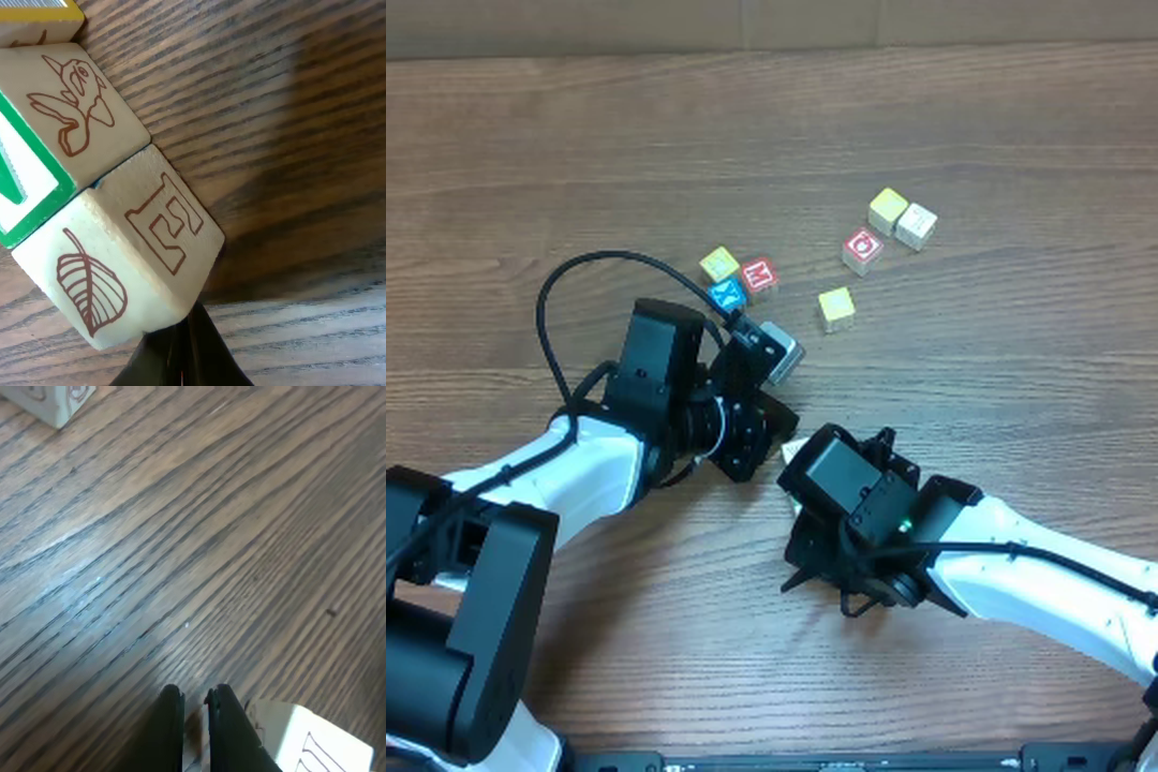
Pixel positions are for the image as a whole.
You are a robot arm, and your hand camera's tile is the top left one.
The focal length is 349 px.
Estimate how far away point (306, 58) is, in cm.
6.7
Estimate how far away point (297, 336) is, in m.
0.10
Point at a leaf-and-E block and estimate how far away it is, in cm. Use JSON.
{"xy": [126, 257], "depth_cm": 6.4}
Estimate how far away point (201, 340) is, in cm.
6.9
